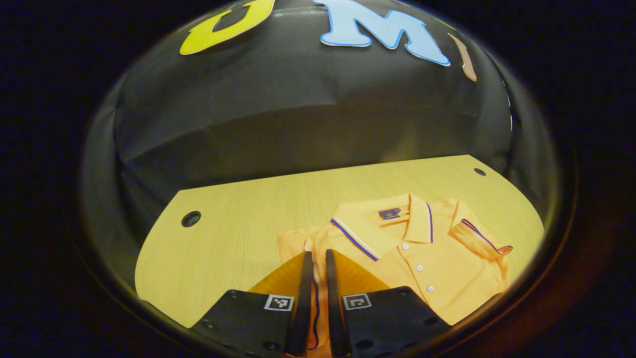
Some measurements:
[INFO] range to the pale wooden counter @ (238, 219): 24.6 centimeters
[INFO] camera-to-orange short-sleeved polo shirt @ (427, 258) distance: 15.3 centimeters
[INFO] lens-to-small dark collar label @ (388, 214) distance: 23.3 centimeters
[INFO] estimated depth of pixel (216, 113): 28.0 centimeters
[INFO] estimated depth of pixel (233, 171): 37.3 centimeters
